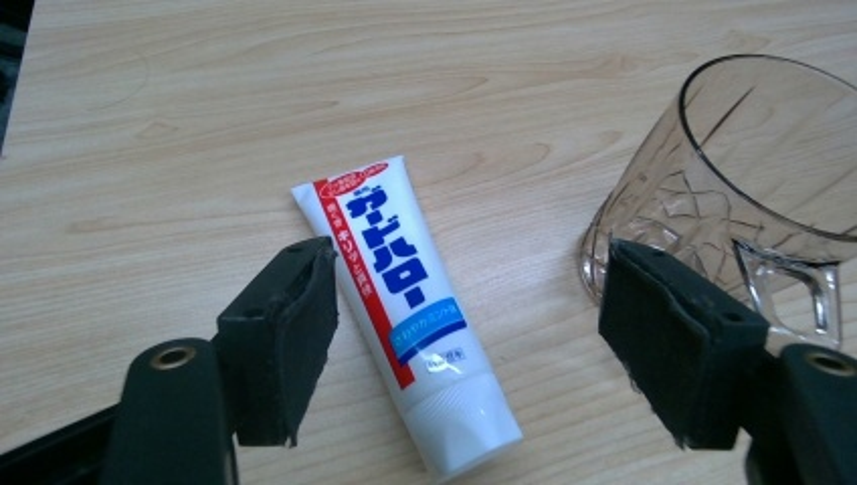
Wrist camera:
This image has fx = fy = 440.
* **the tube seen at (x=405, y=304) width:** 40mm
* **the tube seen at (x=405, y=304) z distance from camera:** 172mm
